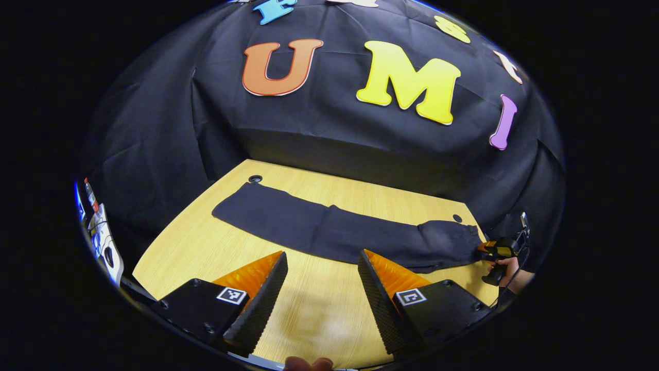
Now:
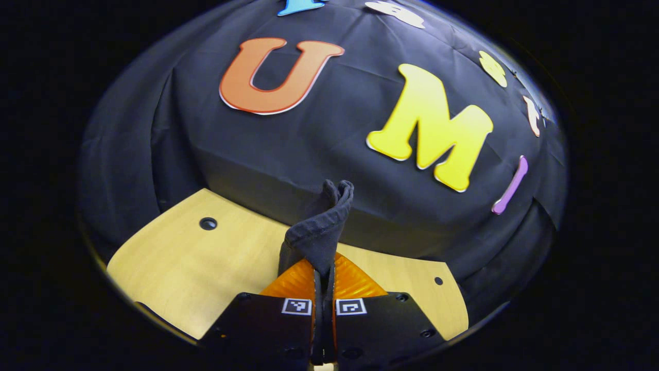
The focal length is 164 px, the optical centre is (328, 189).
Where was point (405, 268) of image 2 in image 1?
[424, 205]
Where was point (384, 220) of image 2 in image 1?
[389, 154]
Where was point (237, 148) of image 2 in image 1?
[268, 120]
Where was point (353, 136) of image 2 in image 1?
[346, 95]
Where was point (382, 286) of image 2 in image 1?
[403, 216]
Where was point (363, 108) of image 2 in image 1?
[348, 76]
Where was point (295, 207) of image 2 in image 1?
[318, 153]
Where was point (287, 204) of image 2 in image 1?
[313, 152]
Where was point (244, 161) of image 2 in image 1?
[275, 127]
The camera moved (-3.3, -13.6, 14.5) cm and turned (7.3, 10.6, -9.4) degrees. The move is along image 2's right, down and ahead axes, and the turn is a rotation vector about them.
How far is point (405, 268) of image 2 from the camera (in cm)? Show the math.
In image 1: (424, 205)
Lens distortion: too large to triangulate
Depth by eye ≈ 54.2 cm
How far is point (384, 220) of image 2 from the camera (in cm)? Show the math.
In image 1: (389, 154)
Lens distortion: too large to triangulate
Depth by eye ≈ 42.8 cm
